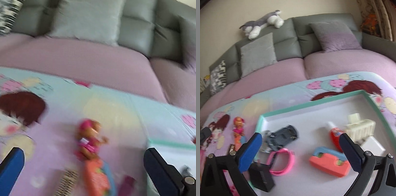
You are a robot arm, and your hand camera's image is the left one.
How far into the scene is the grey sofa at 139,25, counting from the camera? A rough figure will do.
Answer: About 89 centimetres
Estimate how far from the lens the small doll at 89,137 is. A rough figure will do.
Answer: About 25 centimetres
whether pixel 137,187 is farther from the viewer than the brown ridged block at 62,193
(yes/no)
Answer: Yes
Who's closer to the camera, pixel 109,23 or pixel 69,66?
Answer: Pixel 69,66
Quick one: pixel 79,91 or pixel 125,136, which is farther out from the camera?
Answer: Pixel 79,91
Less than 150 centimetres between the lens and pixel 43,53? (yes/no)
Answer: Yes
